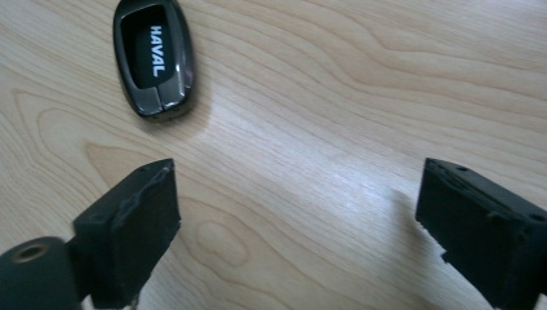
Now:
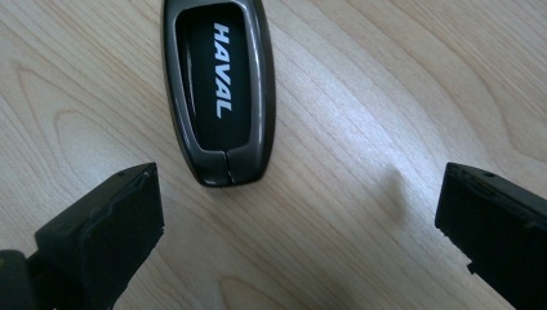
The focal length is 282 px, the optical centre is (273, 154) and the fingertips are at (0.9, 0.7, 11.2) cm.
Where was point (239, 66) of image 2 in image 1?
[167, 44]
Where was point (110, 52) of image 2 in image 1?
[82, 66]
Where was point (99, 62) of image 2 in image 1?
[74, 74]
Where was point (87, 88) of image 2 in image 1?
[63, 92]
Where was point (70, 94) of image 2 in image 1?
[50, 99]
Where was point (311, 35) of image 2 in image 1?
[223, 23]
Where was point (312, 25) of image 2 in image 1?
[222, 17]
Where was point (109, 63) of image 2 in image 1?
[80, 73]
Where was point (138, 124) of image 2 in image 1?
[101, 105]
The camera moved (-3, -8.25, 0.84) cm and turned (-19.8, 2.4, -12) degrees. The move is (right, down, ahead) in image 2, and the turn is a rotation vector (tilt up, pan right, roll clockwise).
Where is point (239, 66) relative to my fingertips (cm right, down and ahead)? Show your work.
Same point in image 1: (167, 44)
Lens distortion: small
Without the rotation = (167, 44) rotated by (19.8, -2.4, 12) degrees = (168, -125)
Parallax in y = -125 − 66 = -191 px
Pixels from centre = -125 − 154 = -279 px
Depth = (focal length × move down − pixels from centre × move ahead) / parallax = (282 × (-8.25) − (-279) × 0.84) / (-191) = (-2326.5 − (-234.36)) / (-191) = -2092.14 / (-191) = 11.0 cm
Right of the camera = (x − centre x) × depth / focal length = (239 − 273) × 11.0 / 282 = -1.3 cm
Down from the camera = (y − centre y) × depth / focal length = (66 − 154) × 11.0 / 282 = -3.4 cm
From the fingertips = (right, down, depth) − fingertips = (-1.3, -3.4, 11.0) − (0.9, 0.7, 11.2) = (-2.2, -4.1, -0.2) cm
If I closed now, would that point be between the fingertips? no
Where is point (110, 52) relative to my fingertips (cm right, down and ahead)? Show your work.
Same point in image 1: (82, 66)
Lens distortion: small
Without the rotation = (82, 66) rotated by (19.8, -2.4, 12) degrees = (57, -119)
Parallax in y = -119 − 52 = -171 px
Pixels from centre = -119 − 154 = -273 px
Depth = (focal length × move down − pixels from centre × move ahead) / parallax = (282 × (-8.25) − (-273) × 0.84) / (-171) = (-2326.5 − (-229.32)) / (-171) = -2097.18 / (-171) = 12.3 cm
Right of the camera = (x − centre x) × depth / focal length = (110 − 273) × 12.3 / 282 = -7.1 cm
Down from the camera = (y − centre y) × depth / focal length = (52 − 154) × 12.3 / 282 = -4.4 cm
From the fingertips = (right, down, depth) − fingertips = (-7.1, -4.4, 12.3) − (0.9, 0.7, 11.2) = (-8.0, -5.1, 1.1) cm
If I closed now, would that point be between the fingertips? no
